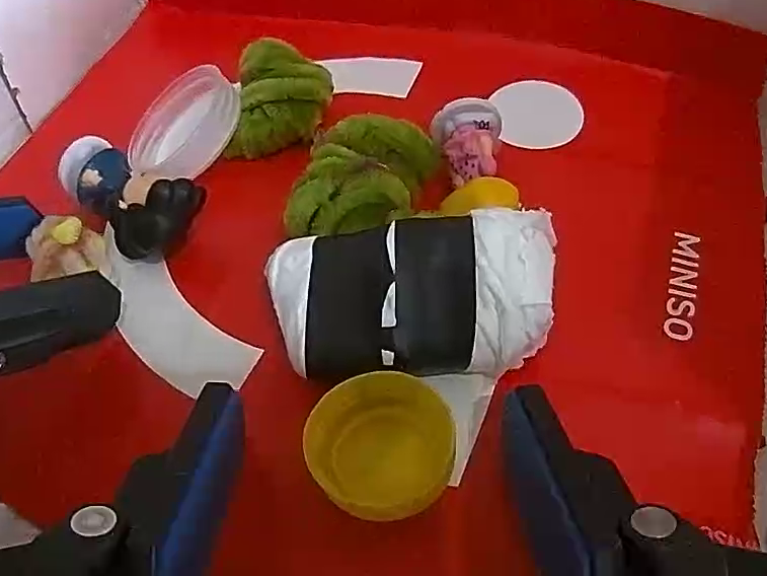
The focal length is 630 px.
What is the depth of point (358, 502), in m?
0.117
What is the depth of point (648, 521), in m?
0.072
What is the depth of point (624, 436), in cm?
12.4
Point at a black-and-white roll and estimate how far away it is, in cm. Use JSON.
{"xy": [413, 292], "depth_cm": 13.1}
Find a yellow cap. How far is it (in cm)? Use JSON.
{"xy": [378, 445], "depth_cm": 12.5}
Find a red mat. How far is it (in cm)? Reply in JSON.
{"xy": [576, 254], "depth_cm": 15.8}
